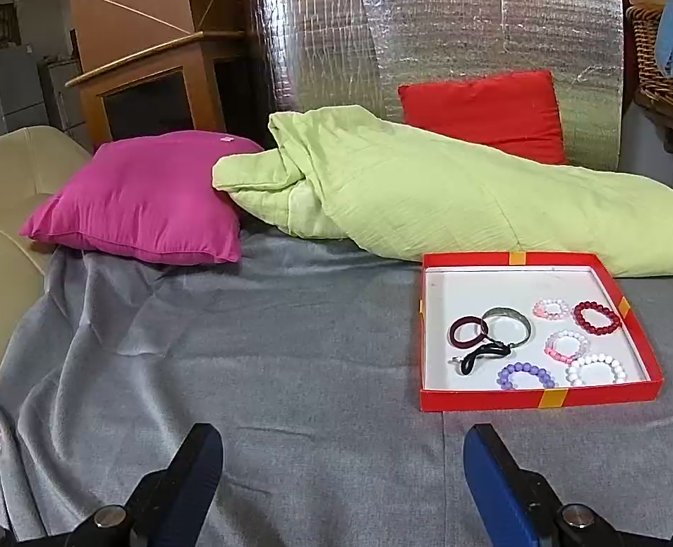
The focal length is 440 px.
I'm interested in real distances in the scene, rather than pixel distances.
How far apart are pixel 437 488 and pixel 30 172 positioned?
105.3 cm

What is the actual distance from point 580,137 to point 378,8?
25.33 inches

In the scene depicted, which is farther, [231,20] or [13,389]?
[231,20]

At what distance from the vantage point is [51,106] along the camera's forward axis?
3540 millimetres

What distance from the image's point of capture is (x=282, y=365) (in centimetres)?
50.2

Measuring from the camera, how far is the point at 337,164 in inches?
25.42

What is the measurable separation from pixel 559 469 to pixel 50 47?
5.30 meters

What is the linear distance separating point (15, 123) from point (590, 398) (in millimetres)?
4618

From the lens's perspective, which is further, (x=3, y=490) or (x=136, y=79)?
(x=136, y=79)

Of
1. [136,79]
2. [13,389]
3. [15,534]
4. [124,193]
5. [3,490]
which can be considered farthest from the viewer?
[136,79]

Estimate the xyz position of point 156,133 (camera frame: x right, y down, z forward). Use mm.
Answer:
(-479, -387, 1055)

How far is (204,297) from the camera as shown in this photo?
2.227 feet

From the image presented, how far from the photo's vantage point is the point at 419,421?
0.40 m

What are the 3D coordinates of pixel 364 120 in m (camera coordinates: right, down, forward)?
(0.050, -0.283, 0.763)

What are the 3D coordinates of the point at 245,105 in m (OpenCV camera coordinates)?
(-0.256, -0.483, 1.155)

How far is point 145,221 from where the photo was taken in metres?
0.67

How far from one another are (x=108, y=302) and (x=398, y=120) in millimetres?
876

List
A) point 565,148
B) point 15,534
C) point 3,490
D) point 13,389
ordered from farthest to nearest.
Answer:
point 565,148
point 13,389
point 3,490
point 15,534

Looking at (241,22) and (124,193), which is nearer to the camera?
(124,193)

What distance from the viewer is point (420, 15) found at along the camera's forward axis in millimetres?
980

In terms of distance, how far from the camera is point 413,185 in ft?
2.00

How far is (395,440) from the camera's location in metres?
0.39

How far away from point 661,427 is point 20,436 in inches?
29.27
